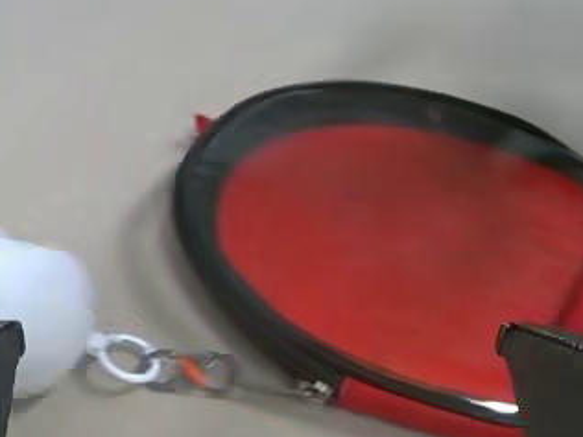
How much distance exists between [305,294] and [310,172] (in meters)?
0.074

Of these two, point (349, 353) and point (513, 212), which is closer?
point (349, 353)

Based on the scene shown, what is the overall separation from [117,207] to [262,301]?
0.295ft

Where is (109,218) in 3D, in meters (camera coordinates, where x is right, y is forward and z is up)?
(-0.072, 0.284, 0.000)

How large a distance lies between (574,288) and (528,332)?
17.9 cm

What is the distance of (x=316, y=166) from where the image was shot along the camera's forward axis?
30.9 cm

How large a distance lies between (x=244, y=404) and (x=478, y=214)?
131 mm

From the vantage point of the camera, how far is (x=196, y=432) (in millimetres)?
213

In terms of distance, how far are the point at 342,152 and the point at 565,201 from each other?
92 mm

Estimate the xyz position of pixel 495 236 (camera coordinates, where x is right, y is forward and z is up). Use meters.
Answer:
(0.077, 0.291, -0.008)

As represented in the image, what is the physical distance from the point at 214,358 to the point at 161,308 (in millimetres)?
29

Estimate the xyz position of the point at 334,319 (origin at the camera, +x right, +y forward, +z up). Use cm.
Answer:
(1.4, 24.0, -3.3)

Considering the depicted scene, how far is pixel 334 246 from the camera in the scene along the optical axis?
0.890ft

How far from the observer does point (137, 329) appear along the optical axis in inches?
9.50

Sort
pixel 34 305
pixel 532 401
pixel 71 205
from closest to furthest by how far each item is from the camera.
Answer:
1. pixel 532 401
2. pixel 34 305
3. pixel 71 205

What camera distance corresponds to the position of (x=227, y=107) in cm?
35.4

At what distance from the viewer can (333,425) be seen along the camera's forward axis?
0.223 metres

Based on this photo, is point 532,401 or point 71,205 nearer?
point 532,401

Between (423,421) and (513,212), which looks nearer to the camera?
(423,421)

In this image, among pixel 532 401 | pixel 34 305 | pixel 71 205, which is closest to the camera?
pixel 532 401

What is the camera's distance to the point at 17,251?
21.6cm

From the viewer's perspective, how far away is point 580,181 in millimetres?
321

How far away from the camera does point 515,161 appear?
1.086 ft
